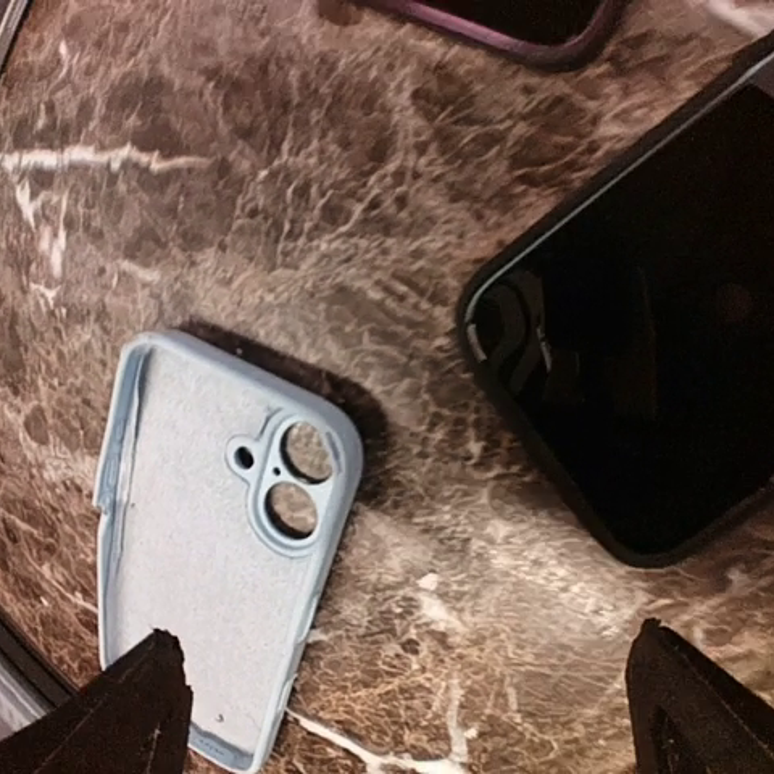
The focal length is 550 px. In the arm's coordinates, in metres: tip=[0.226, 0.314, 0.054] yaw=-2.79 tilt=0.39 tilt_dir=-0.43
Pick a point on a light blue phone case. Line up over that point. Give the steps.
Light blue phone case: pixel (194, 563)
Spot straight below the gripper: (456, 569)
Offset right in the picture ≈ -0.080 m
Offset up in the picture ≈ -0.012 m
Picture right, in the arm's axes = (cos(yaw), sin(yaw)) = (cos(-2.79), sin(-2.79)) = (-0.939, -0.344)
Picture up, in the arm's axes = (-sin(yaw), cos(yaw)) = (0.344, -0.939)
Move = offset right × picture right + offset up × picture up = -0.080 × (-0.939, -0.344) + (-0.012) × (0.344, -0.939) = (0.071, 0.039) m
Goal = tip + move = (0.226, 0.314) + (0.071, 0.039) = (0.297, 0.353) m
Length of the move = √(0.071² + 0.039²) = 0.081 m
Lined up before the move (within 0.02 m)? 0.081 ≥ 0.02, so no
